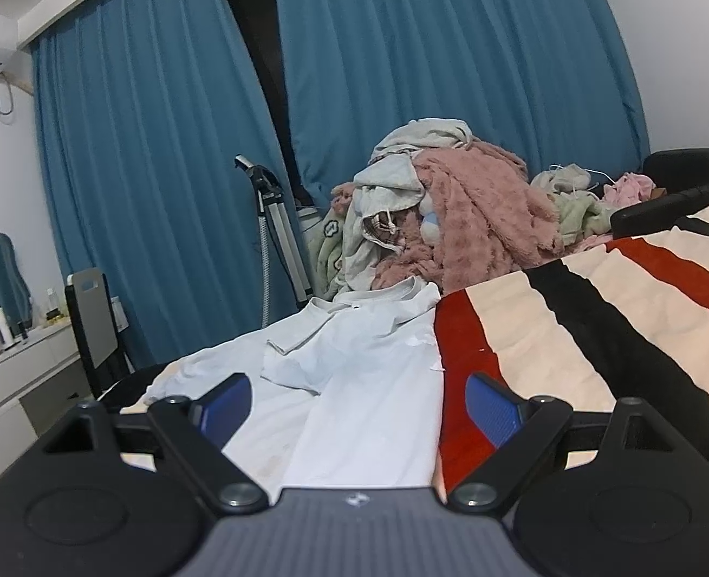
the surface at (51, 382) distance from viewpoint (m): 1.41
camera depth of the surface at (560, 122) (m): 1.63
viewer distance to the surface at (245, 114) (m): 1.69
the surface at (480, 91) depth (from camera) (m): 1.63
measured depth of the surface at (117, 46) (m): 1.58
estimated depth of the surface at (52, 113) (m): 1.62
